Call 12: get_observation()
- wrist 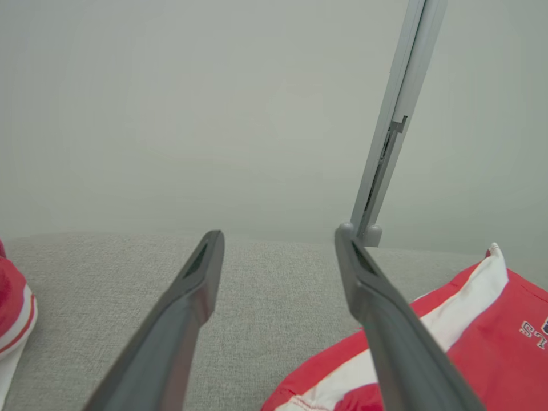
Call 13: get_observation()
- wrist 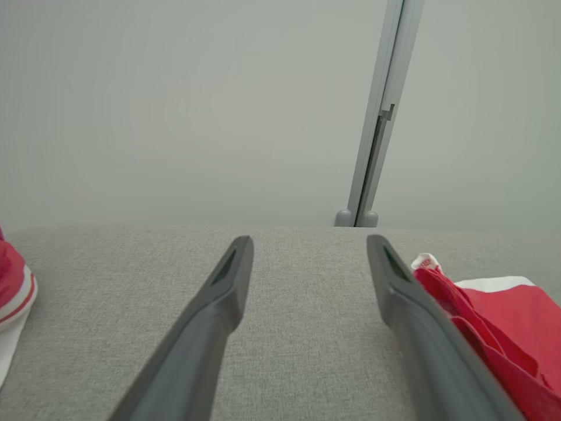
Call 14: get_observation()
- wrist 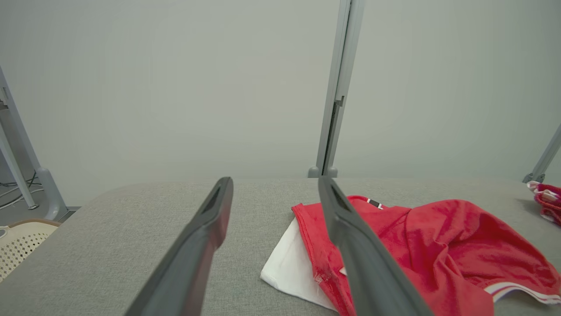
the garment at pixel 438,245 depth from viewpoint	226 mm
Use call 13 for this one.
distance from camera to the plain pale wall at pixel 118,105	602 mm
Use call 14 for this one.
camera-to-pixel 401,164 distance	861 mm
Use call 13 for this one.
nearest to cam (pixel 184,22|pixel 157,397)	pixel 157,397
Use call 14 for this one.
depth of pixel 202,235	74 mm
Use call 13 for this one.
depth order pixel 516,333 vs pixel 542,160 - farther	pixel 542,160
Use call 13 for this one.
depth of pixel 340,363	198 mm
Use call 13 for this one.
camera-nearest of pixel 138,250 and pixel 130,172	pixel 138,250
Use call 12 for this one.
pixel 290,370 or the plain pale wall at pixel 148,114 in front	pixel 290,370
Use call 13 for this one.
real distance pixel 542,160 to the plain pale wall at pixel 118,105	1012 mm
